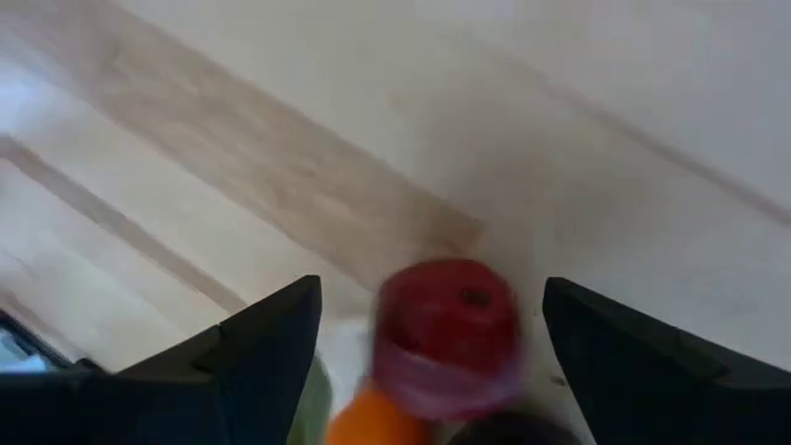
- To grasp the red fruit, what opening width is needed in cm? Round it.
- 4 cm
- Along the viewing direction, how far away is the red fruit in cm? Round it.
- 11 cm
